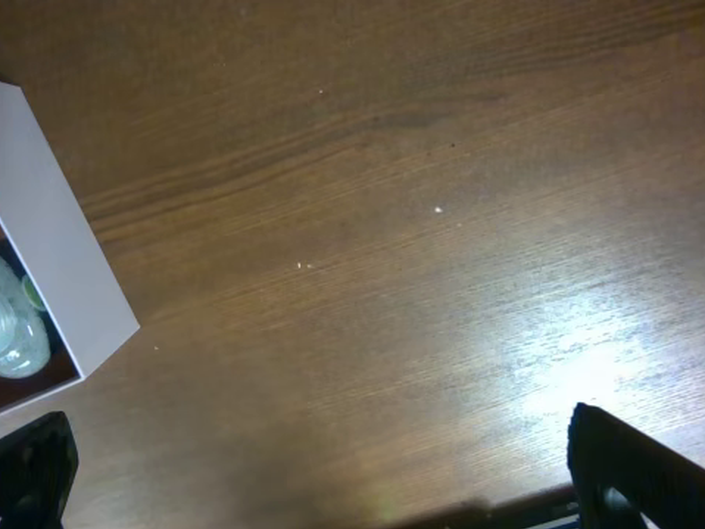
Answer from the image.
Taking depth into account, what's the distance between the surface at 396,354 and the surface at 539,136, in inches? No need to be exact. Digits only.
7

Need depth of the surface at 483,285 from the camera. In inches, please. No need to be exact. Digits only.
14

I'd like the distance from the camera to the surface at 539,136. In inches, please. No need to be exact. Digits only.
14

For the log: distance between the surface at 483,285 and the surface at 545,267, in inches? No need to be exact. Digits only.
2

